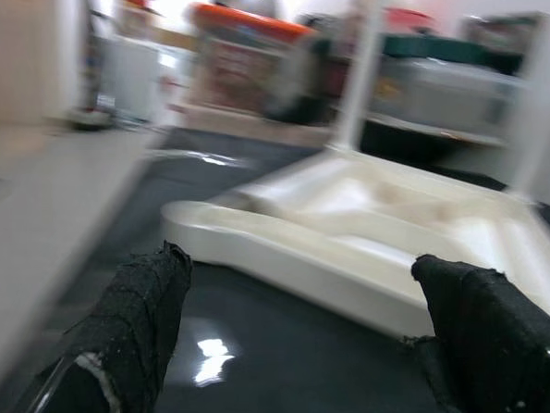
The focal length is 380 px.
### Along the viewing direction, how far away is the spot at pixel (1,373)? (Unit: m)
0.211

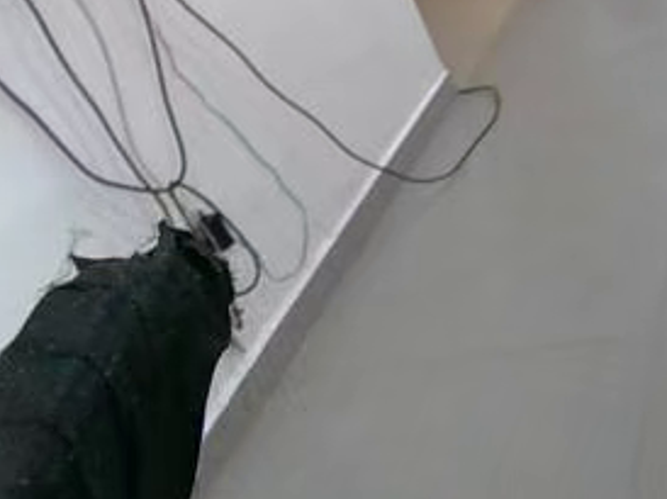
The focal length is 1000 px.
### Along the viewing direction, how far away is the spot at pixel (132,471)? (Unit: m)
0.081

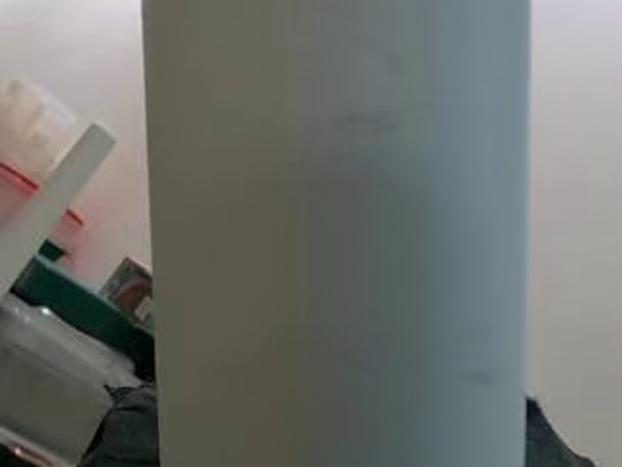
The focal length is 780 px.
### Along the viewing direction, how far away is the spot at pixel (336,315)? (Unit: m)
0.055

